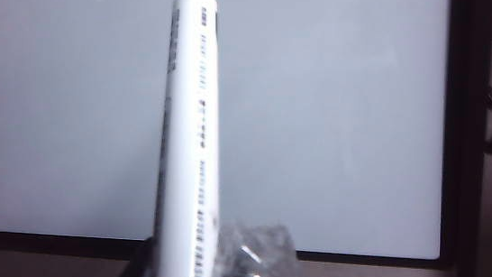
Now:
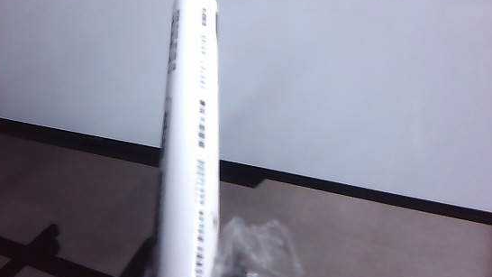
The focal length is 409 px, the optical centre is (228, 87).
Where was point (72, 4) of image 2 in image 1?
[14, 121]
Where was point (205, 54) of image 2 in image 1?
moved
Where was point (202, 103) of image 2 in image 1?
moved
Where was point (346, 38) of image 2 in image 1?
[260, 134]
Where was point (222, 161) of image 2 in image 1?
hidden
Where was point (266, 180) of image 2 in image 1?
hidden
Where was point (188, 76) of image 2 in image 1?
moved
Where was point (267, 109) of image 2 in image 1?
hidden
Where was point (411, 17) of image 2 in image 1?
[306, 116]
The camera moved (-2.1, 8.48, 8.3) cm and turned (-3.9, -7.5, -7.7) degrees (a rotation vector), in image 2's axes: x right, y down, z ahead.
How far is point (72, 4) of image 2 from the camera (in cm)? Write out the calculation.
In image 1: (14, 121)
Lens distortion: small
With the camera's turn undone = (14, 121) rotated by (3.9, 7.5, 7.7) degrees = (78, 68)
Disparity in y = 68 - 4 = 64 px
Pixels from centre = 68 - 87 = -19 px
Depth = (focal length · move down - pixels from centre · move ahead) / disparity = (409 · 8.48 - (-19) · 8.3) / 64 = (3468.32 - (-157.7)) / 64 = 3626.02 / 64 = 56.7 cm
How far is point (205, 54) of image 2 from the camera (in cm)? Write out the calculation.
In image 1: it moved, so can't triangulate
Estimated depth ≈ 12.2 cm
